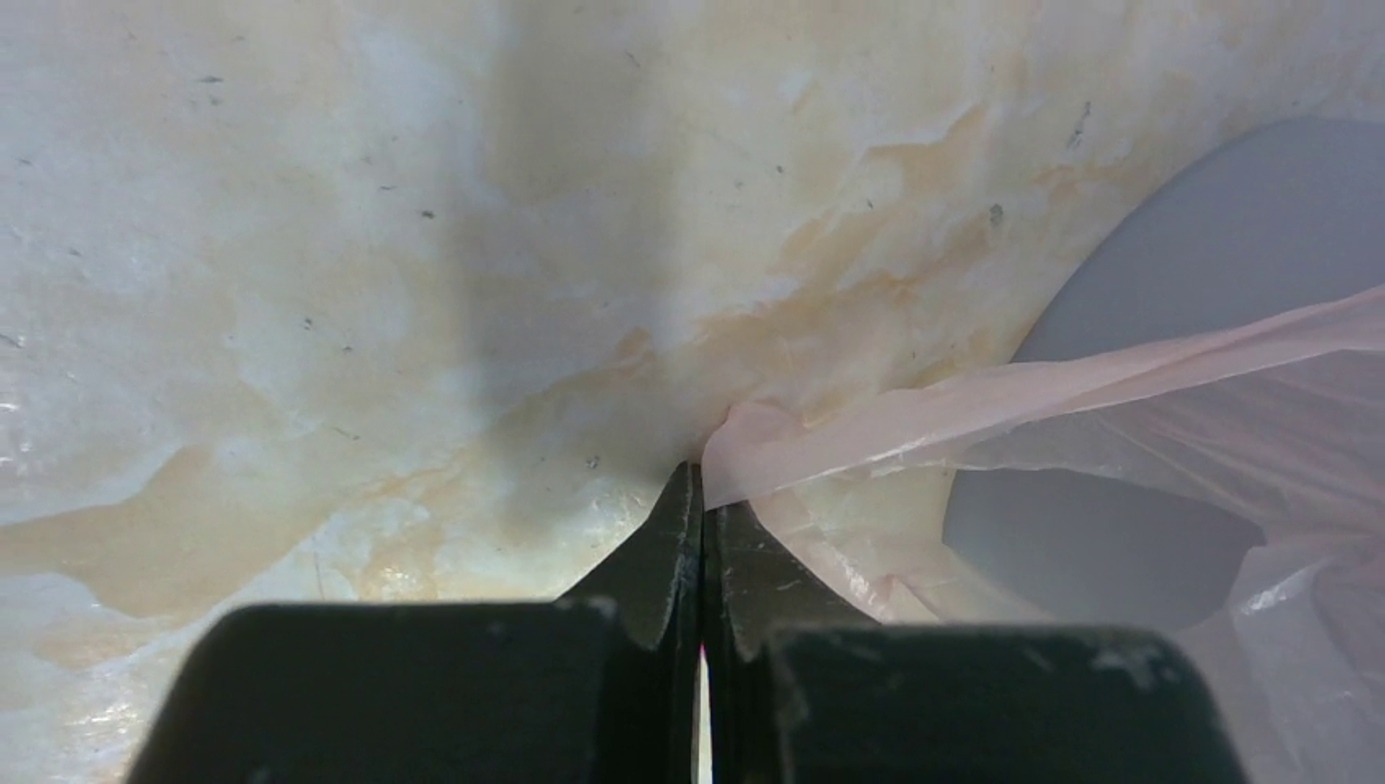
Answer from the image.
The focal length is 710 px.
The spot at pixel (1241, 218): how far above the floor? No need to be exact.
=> Approx. 2 centimetres
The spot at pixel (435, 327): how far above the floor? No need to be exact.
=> Approx. 0 centimetres
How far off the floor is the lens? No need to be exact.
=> Approx. 11 centimetres
